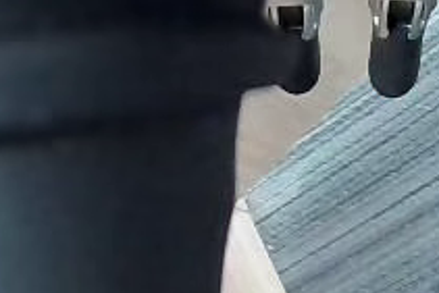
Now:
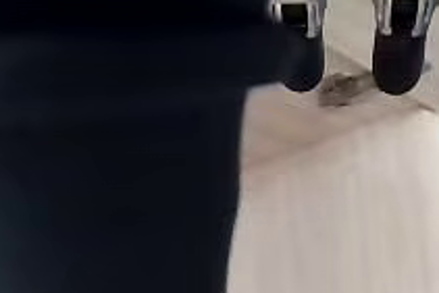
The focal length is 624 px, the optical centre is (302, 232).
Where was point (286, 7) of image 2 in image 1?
on the gripper
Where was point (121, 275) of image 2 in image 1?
on the gripper
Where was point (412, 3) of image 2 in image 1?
on the gripper
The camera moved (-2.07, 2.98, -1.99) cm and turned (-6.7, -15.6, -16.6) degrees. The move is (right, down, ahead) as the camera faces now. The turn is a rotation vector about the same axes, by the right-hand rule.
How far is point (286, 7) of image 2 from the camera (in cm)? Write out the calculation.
In image 1: it moves with the camera, so can't triangulate
Depth by eye ≈ 14.3 cm
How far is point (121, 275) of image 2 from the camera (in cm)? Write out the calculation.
In image 1: it moves with the camera, so can't triangulate
Depth by eye ≈ 6.3 cm
